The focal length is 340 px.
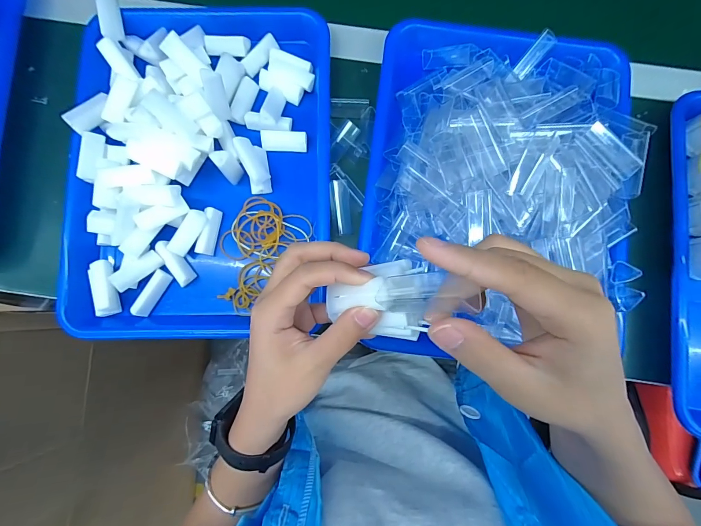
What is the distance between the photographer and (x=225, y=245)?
0.343m

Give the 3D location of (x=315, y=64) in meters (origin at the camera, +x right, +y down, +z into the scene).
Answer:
(-0.036, -0.206, 0.352)

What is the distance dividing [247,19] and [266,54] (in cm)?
3.7

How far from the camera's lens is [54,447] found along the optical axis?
0.466 metres

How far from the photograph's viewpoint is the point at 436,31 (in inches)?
13.84

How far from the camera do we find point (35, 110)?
1.190 feet

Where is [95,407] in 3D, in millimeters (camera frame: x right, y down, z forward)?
(-402, 228, 536)

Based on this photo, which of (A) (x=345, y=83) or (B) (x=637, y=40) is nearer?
(A) (x=345, y=83)

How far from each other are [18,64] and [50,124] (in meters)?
0.075

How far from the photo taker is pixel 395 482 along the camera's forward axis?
0.269 meters

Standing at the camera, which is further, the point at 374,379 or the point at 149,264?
the point at 374,379

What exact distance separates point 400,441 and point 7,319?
0.483 meters

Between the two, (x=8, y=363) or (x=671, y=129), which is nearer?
(x=671, y=129)

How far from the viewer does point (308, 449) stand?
0.976ft

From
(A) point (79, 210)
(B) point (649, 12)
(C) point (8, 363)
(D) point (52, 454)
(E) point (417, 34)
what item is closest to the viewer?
(A) point (79, 210)

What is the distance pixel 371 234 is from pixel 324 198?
5.7 centimetres

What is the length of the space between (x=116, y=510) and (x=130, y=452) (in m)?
0.085

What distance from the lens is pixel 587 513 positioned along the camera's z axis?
0.221 meters

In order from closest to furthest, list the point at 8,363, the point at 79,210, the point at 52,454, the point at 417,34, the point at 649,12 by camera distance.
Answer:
1. the point at 79,210
2. the point at 417,34
3. the point at 8,363
4. the point at 52,454
5. the point at 649,12

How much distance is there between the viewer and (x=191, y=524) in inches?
10.91

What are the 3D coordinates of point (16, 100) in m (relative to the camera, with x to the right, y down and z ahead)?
(-0.355, -0.172, 0.361)

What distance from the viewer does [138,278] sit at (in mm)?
327

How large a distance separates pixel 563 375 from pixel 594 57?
14.11 inches
